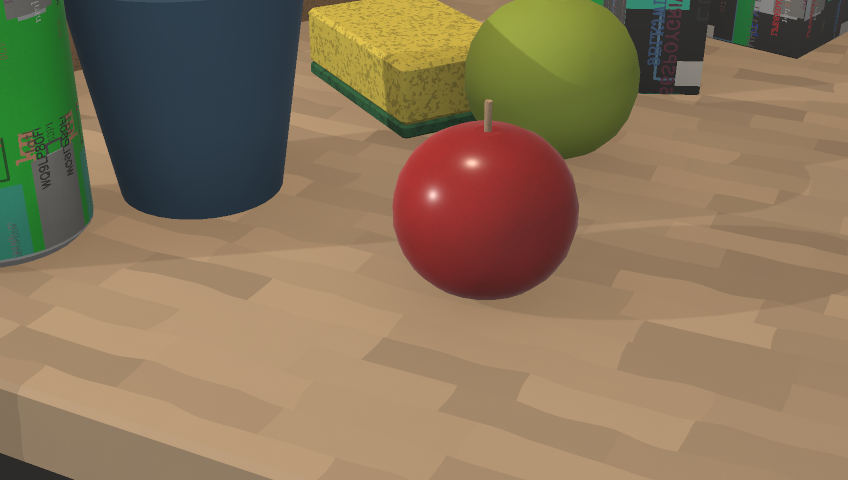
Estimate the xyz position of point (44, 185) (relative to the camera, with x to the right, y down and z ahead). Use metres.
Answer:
(-0.130, -0.019, 0.398)

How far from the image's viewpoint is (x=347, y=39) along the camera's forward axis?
53.2 cm

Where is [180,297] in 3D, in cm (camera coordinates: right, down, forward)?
(-8.1, 1.9, 38.8)

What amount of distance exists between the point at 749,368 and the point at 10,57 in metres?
0.253

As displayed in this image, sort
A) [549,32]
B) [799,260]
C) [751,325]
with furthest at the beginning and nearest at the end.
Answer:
1. [549,32]
2. [799,260]
3. [751,325]

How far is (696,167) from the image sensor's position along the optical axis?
0.482m

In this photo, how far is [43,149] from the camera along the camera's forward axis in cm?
39.3

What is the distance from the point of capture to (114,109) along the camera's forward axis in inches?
16.45

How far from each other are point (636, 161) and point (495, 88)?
74 mm

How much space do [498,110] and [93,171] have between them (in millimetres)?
168

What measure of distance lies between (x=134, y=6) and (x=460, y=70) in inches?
6.45

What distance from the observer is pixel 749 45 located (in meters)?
0.616

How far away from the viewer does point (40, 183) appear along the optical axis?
39.6cm

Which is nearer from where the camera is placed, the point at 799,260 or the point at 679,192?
the point at 799,260

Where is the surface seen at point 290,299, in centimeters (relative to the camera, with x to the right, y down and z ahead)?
(-4.5, 2.0, 38.7)

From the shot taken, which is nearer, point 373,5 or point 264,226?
point 264,226

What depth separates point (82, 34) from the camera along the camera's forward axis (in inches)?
15.99

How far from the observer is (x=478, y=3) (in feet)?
2.254

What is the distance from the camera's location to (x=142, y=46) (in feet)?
1.296

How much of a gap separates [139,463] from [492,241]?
0.402ft

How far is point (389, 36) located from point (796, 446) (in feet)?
0.925

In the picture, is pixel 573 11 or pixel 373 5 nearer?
pixel 573 11

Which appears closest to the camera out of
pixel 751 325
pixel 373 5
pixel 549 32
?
pixel 751 325
